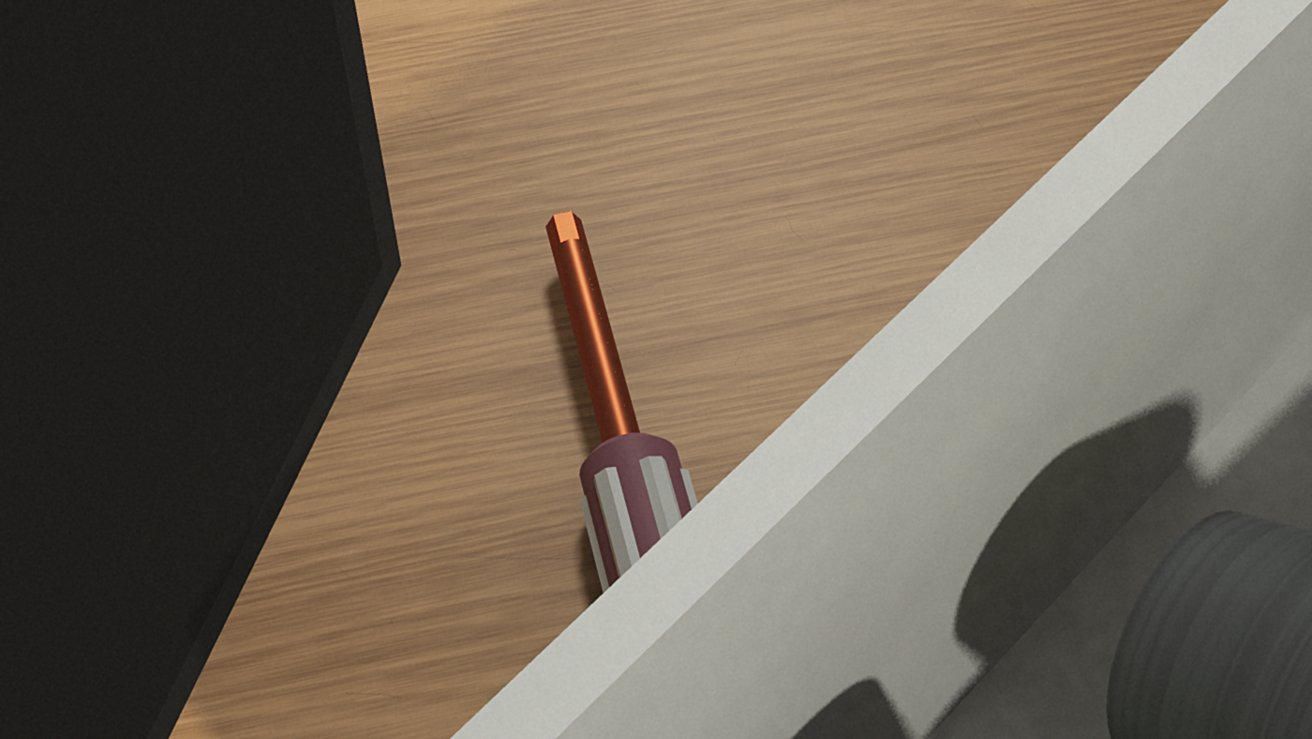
Camera distance of point (938, 455) (centimeters)? Number only. Answer: 39.4
At what distance from the camera does point (399, 283) appear (centimeters)? Number only. Answer: 59.3
How far does point (1300, 277) lie from the point of view of this shot (centimeters)? Number only. Answer: 53.6
distance camera point (736, 234)
Give it in centimeters. Number only. Answer: 60.0
